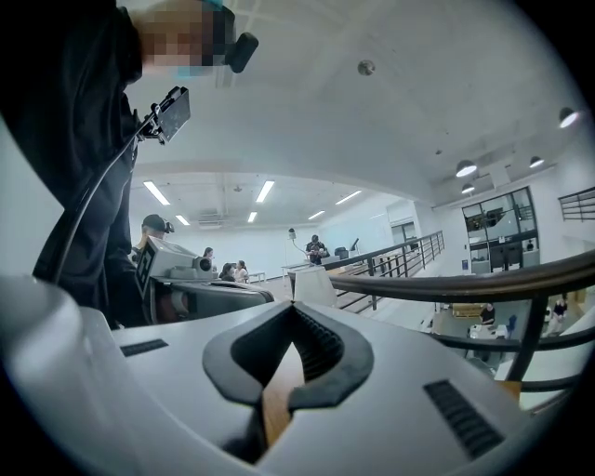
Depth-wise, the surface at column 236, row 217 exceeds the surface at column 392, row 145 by 11 ft.
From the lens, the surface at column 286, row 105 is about 5 ft away.
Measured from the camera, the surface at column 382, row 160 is 8 ft away.
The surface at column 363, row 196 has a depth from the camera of 16 ft.
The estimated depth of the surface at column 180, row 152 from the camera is 3 ft.
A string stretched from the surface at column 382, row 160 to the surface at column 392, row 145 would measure 3 ft.
